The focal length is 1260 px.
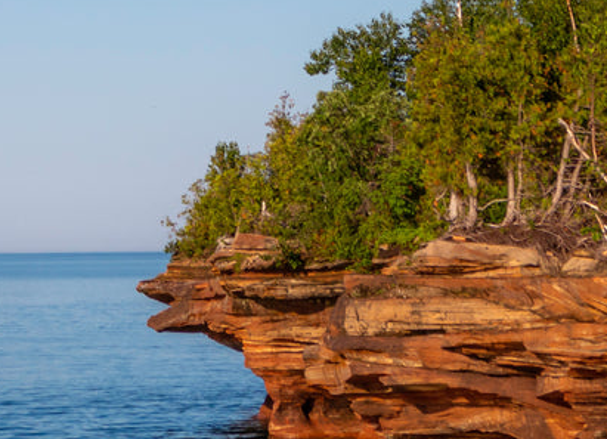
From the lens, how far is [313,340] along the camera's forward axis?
46.2 metres

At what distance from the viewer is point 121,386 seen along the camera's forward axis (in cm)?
7499

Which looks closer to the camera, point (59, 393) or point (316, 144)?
point (316, 144)

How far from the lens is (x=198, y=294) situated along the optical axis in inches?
2015

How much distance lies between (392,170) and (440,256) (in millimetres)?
13961

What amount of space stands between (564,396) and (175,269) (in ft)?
86.3

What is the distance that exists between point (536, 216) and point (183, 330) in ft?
61.3

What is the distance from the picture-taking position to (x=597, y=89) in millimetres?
38430

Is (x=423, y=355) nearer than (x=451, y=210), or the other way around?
(x=423, y=355)

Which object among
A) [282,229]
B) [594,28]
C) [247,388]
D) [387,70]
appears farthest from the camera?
[247,388]

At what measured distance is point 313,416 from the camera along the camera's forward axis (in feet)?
166

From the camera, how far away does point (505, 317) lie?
3102 centimetres

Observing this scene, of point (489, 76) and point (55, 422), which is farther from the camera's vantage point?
point (55, 422)

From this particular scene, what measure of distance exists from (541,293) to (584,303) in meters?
1.14

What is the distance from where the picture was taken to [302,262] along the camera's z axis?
1959 inches

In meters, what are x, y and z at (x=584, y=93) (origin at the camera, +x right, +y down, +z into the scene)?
(8.49, -3.80, 38.64)

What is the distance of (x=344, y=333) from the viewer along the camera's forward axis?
33875 mm

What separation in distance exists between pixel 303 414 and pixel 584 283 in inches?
890

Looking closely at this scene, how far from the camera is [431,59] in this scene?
41.9m

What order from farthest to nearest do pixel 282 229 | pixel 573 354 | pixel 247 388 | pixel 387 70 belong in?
1. pixel 247 388
2. pixel 387 70
3. pixel 282 229
4. pixel 573 354

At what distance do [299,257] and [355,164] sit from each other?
19.1 ft

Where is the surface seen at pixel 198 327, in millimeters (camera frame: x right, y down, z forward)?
(-4264, 4377, 51201)

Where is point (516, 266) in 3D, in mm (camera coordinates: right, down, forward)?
(5847, 1302, 35011)
